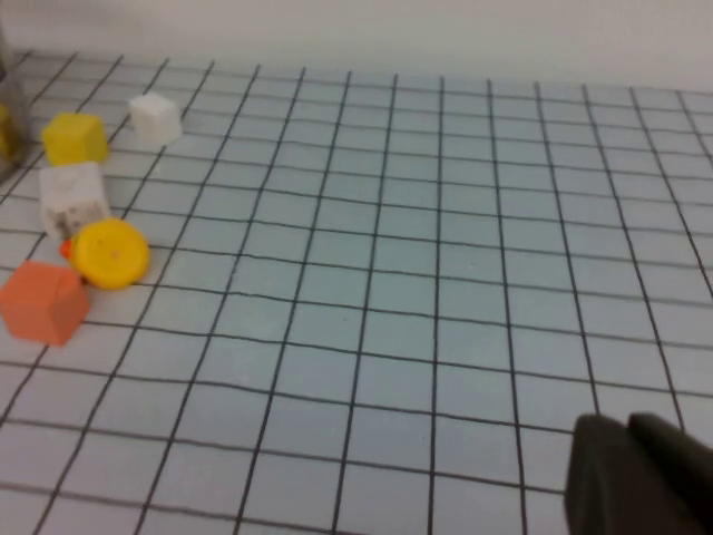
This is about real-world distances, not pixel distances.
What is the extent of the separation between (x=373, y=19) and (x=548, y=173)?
249mm

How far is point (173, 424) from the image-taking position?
0.40 metres

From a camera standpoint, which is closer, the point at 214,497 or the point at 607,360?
the point at 214,497

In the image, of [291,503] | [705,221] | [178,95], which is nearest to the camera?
[291,503]

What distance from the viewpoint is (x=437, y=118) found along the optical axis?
665 millimetres

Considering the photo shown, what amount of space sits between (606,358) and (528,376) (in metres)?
0.06

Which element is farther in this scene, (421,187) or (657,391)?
(421,187)

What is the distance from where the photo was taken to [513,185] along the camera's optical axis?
0.59 m

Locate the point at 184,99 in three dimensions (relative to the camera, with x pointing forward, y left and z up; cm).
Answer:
(66.3, 16.6, 17.8)

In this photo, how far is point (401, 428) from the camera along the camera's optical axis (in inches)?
15.83

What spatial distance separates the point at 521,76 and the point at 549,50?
0.04m

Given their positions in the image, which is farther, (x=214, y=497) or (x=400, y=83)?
(x=400, y=83)

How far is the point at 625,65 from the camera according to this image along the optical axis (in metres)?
0.72

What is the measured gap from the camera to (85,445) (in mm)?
383

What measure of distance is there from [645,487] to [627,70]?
28.50 inches

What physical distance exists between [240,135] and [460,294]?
0.880 feet

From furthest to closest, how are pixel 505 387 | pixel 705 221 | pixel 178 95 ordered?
pixel 178 95 → pixel 705 221 → pixel 505 387

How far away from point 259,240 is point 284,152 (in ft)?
0.40

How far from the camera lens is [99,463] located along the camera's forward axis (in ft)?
1.23

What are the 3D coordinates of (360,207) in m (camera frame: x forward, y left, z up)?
(0.555, -0.005, 0.061)

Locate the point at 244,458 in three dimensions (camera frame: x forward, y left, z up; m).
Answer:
(0.382, 0.062, -0.100)

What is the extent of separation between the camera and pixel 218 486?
369 mm

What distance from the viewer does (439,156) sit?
2.027 feet
